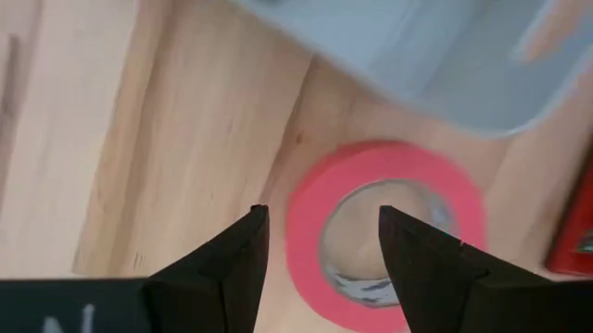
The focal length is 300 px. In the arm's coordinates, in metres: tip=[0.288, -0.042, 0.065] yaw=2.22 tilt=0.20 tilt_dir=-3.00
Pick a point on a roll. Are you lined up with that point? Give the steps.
Roll: at (310, 200)
Going straight down, the gripper lands at: (310, 190)
Error right in the picture ≈ 0.001 m
Error up in the picture ≈ -0.006 m
Picture right, in the arm's axes = (cos(yaw), sin(yaw)) = (cos(2.22), sin(2.22)) = (-0.605, 0.797)
Picture up, in the arm's axes = (-sin(yaw), cos(yaw)) = (-0.797, -0.605)
Move = error right · picture right + error up · picture up = 0.001 · (-0.605, 0.797) + (-0.006) · (-0.797, -0.605) = (0.004, 0.004) m
Goal = tip + move = (0.288, -0.042) + (0.004, 0.004) = (0.292, -0.038) m
Distance to move = √(0.004² + 0.004²) = 0.006 m
Lined up (within 0.02 m)? 0.006 < 0.02, so yes
